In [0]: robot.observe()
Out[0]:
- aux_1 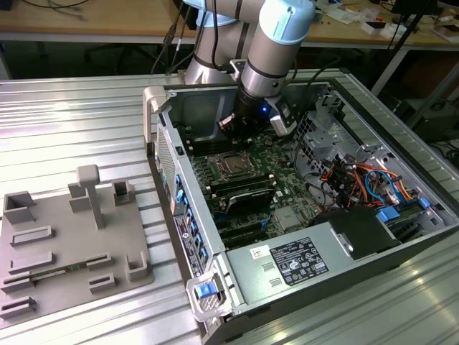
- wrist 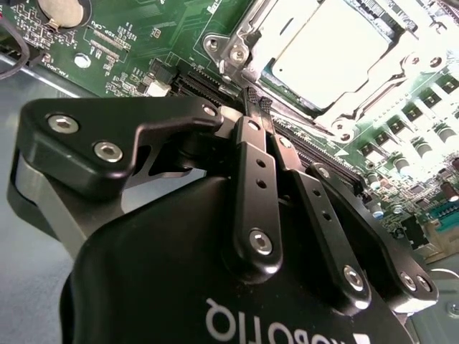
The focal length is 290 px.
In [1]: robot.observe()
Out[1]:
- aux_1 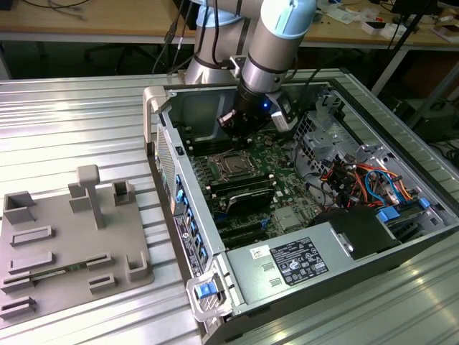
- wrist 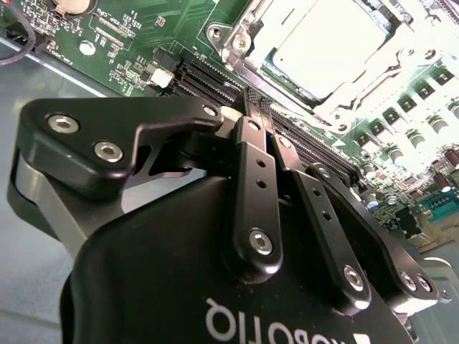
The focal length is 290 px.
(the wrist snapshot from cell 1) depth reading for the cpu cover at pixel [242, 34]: 5.4 inches
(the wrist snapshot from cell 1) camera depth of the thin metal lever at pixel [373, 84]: 5.9 inches
